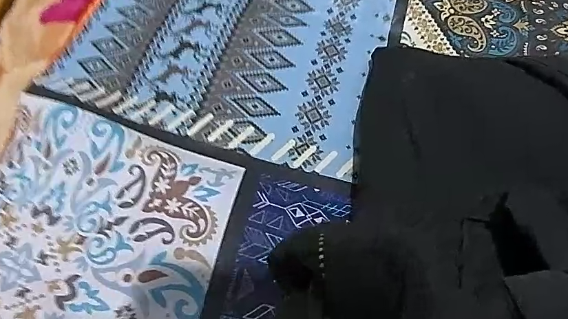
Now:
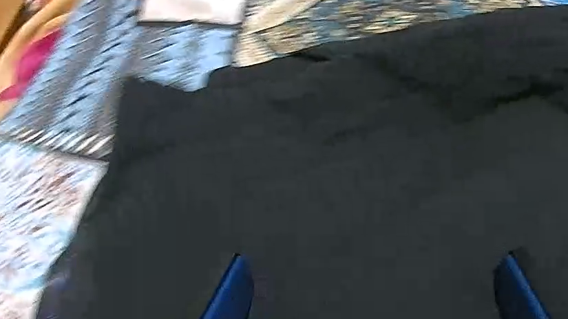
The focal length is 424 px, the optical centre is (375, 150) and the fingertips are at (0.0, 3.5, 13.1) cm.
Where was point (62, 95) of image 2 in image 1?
[154, 37]
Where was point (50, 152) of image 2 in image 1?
[146, 135]
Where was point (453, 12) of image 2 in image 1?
out of view
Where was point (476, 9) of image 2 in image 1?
out of view
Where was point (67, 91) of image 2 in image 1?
[160, 30]
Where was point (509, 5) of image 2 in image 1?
out of view
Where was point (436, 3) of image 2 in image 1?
out of view
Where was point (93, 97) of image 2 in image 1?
[203, 50]
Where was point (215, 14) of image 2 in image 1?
out of view
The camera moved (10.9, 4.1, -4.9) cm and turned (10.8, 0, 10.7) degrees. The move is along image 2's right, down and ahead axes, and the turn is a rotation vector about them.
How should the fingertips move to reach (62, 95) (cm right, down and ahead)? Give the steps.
In image 1: (154, 37)
Lens distortion: too large to triangulate
Depth by eye ≈ 24.7 cm
Right of the camera ≈ -22.9 cm
Down from the camera ≈ -4.0 cm
Offset = (right, down, depth) − fingertips = (-22.9, -4.0, 24.7) − (0.0, 3.5, 13.1) = (-22.9, -7.5, 11.6) cm
Is that point where the fingertips would close? no
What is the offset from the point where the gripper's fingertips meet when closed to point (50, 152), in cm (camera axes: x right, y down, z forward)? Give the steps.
In image 1: (146, 135)
Lens distortion: significant, but it mostly cancels in the depth
Without the rotation = (146, 135) rotated by (-10.8, 0, -10.7) degrees = (150, 259)
Parallax in y = 259 − 152 = 107 px
Pixels from centre = 259 − 150 = 109 px
Depth = (focal length × move down − pixels from centre × move ahead) ÷ parallax = (424 × 4.1 − 109 × (-4.9)) ÷ 107 = (1738.4 − (-534.1)) ÷ 107 = 2272.5 ÷ 107 = 21.2 cm
Right of the camera ≈ -20.8 cm
Down from the camera ≈ 0.1 cm
Offset = (right, down, depth) − fingertips = (-20.8, 0.1, 21.2) − (0.0, 3.5, 13.1) = (-20.8, -3.4, 8.1) cm
Is that point where the fingertips would close? no
